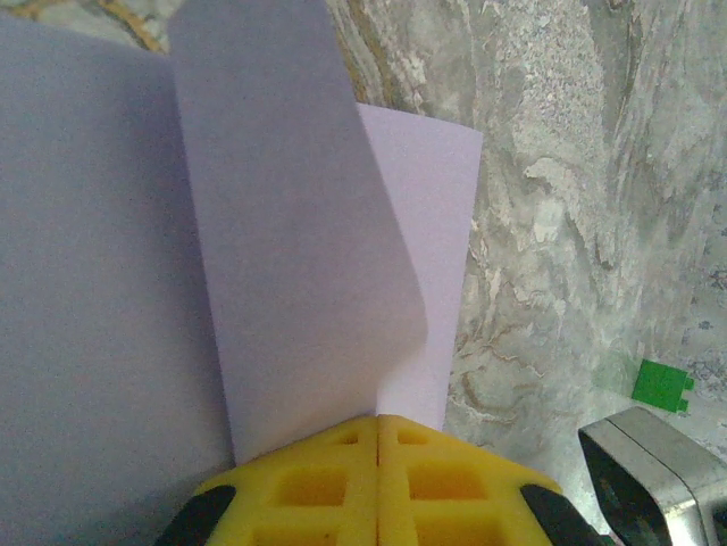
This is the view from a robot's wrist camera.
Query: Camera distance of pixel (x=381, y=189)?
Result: 80 millimeters.
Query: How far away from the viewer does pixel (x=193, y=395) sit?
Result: 64 millimeters.
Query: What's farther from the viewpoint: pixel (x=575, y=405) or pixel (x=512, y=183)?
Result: Pixel (x=575, y=405).
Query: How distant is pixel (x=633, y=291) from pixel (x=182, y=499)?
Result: 269 millimeters.
